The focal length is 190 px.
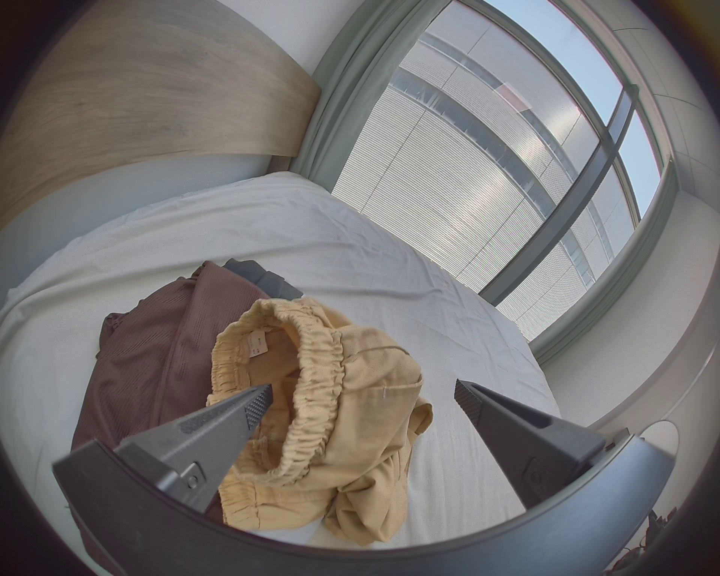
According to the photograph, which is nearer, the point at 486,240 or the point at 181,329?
the point at 181,329

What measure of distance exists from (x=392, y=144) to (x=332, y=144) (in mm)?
348

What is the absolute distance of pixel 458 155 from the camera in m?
0.912

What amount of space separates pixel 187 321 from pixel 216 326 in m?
0.032

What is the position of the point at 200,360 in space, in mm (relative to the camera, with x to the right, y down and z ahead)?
(-161, 74, 155)

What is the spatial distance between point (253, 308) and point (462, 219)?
1.308m

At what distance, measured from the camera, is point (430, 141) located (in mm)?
897

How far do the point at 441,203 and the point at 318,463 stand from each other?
4.213 feet

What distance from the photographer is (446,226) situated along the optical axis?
115.2cm

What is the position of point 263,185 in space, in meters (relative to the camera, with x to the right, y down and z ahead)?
(-0.358, -0.381, 0.625)

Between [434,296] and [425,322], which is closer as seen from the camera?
[425,322]

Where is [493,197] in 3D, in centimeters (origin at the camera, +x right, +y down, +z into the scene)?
(84.7, -57.1, 101.0)

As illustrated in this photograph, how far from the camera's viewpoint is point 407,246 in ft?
3.430

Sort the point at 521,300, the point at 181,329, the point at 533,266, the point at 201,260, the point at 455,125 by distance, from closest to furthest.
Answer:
the point at 181,329 → the point at 201,260 → the point at 455,125 → the point at 533,266 → the point at 521,300

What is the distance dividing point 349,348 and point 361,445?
0.065 meters

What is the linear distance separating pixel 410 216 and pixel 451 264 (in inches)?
18.21

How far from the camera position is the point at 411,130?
0.880 metres

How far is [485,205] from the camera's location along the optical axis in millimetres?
1045

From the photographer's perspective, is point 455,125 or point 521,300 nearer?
point 455,125

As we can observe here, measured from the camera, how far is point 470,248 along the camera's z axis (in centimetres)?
121.2

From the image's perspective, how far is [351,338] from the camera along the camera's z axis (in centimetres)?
12.6

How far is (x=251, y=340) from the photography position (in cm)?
19.2

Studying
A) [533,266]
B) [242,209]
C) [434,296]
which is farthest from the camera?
[533,266]
